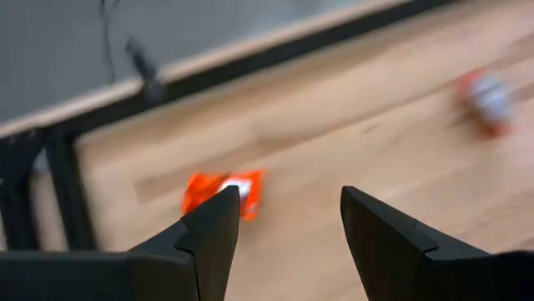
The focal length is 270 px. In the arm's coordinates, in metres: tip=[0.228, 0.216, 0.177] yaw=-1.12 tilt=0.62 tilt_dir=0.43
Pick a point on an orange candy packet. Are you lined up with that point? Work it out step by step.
Orange candy packet: at (200, 190)
Spot straight below the gripper: (276, 217)
Offset right in the image ≈ -0.077 m
Offset up in the image ≈ 0.026 m
Image right, in the arm's axes = (cos(yaw), sin(yaw)) = (cos(-1.12), sin(-1.12)) = (0.436, -0.900)
Image up, in the arm's axes = (-sin(yaw), cos(yaw)) = (0.900, 0.436)
Move = offset right · image right + offset up · image up = -0.077 · (0.436, -0.900) + 0.026 · (0.900, 0.436) = (-0.010, 0.081) m
New position = tip + move = (0.228, 0.216) + (-0.010, 0.081) = (0.218, 0.297) m
Distance to move = √((-0.010)² + 0.081²) = 0.082 m
Lined up (within 0.02 m)? 0.082 ≥ 0.02, so no
